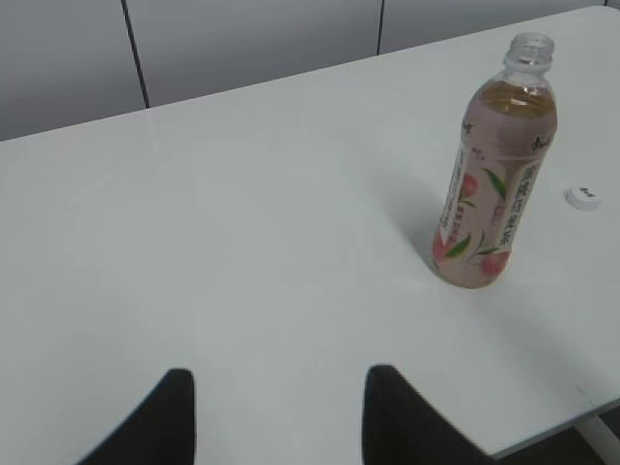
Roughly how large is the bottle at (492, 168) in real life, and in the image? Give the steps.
Physical size ≈ 20.1 cm
Edge pixels: (451, 281), (542, 36)
Apparent size = √((542 - 451)² + (281 - 36)²) = 261 px
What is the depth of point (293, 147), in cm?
63.7
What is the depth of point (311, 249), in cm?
51.3
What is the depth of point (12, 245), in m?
0.54
